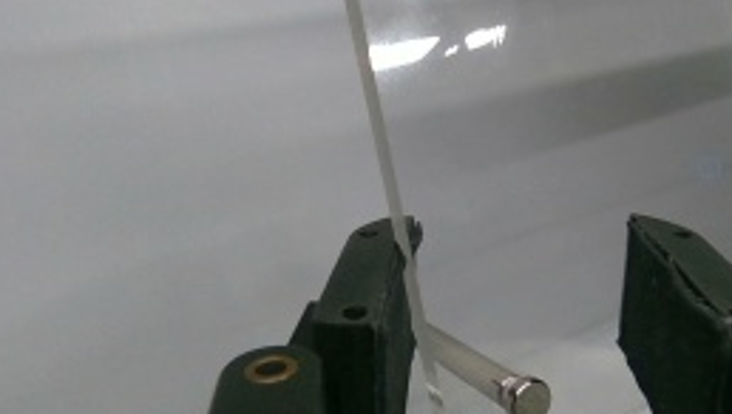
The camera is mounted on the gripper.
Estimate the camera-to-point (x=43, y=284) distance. approx. 15.0 centimeters
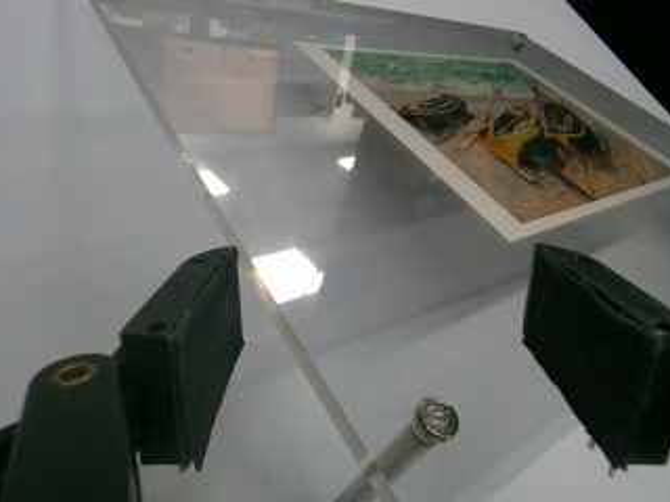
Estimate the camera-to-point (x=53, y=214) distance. approx. 13.8 centimeters
